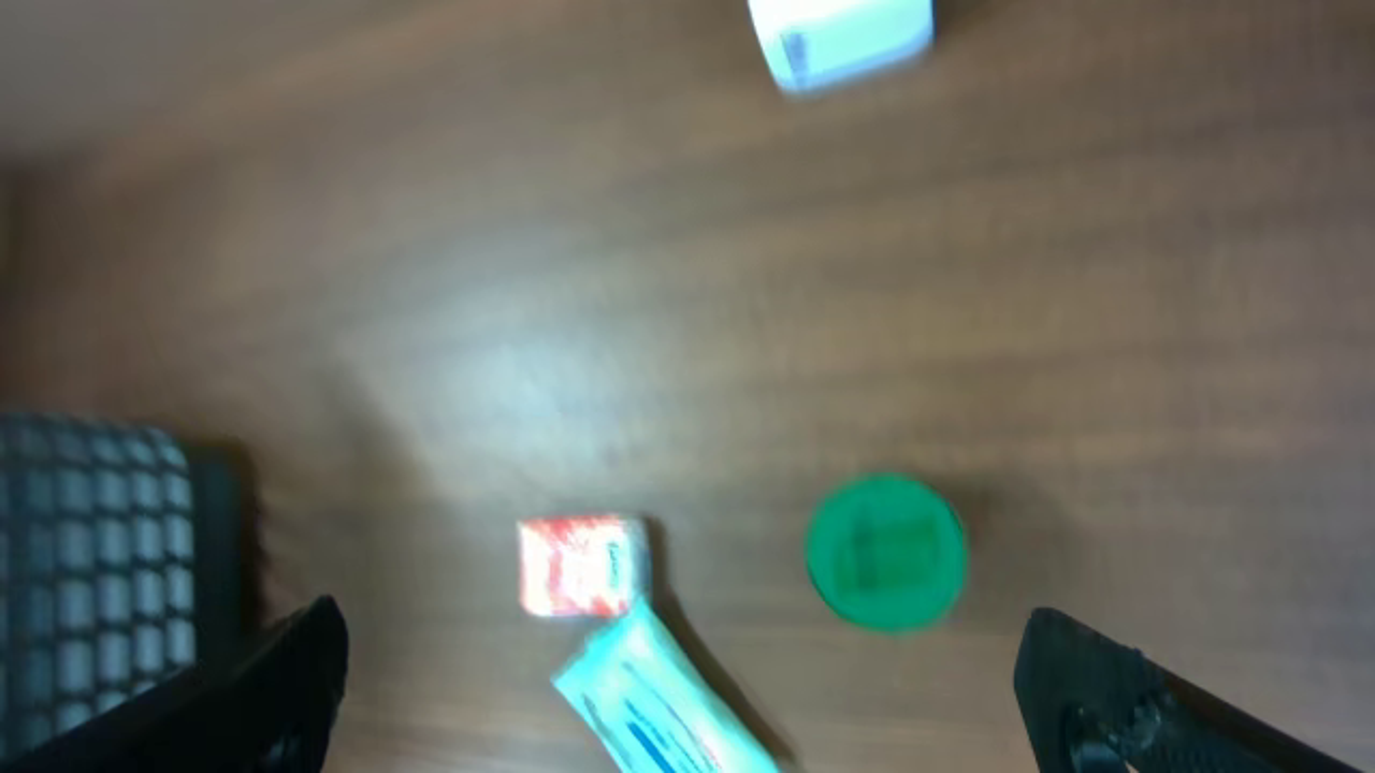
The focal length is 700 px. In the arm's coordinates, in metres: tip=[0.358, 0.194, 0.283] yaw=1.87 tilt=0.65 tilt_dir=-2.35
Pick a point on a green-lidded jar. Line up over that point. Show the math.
Green-lidded jar: pixel (886, 537)
Where the gripper would land: (855, 530)
Offset right in the picture ≈ 0.013 m
Offset up in the picture ≈ -0.003 m
Picture right, in the arm's axes = (cos(yaw), sin(yaw)) = (cos(1.87), sin(1.87)) = (-0.295, 0.956)
Picture up, in the arm's axes = (-sin(yaw), cos(yaw)) = (-0.956, -0.295)
Move = offset right × picture right + offset up × picture up = 0.013 × (-0.295, 0.956) + (-0.003) × (-0.956, -0.295) = (-0.001, 0.013) m
Target = tip + move = (0.358, 0.194) + (-0.001, 0.013) = (0.357, 0.207) m
Distance to move = √((-0.001)² + 0.013²) = 0.013 m
Lined up before the move (within 0.02 m)? 0.013 < 0.02, so yes
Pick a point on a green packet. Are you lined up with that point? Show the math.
Green packet: pixel (632, 686)
Where the gripper would land: (855, 530)
Offset right in the picture ≈ -0.127 m
Offset up in the picture ≈ -0.092 m
Picture right, in the arm's axes = (cos(yaw), sin(yaw)) = (cos(1.87), sin(1.87)) = (-0.295, 0.956)
Picture up, in the arm's axes = (-sin(yaw), cos(yaw)) = (-0.956, -0.295)
Move = offset right × picture right + offset up × picture up = -0.127 × (-0.295, 0.956) + (-0.092) × (-0.956, -0.295) = (0.125, -0.094) m
Target = tip + move = (0.358, 0.194) + (0.125, -0.094) = (0.483, 0.100) m
Distance to move = √(0.125² + (-0.094)²) = 0.156 m
Lined up (within 0.02 m)? 0.156 ≥ 0.02, so no
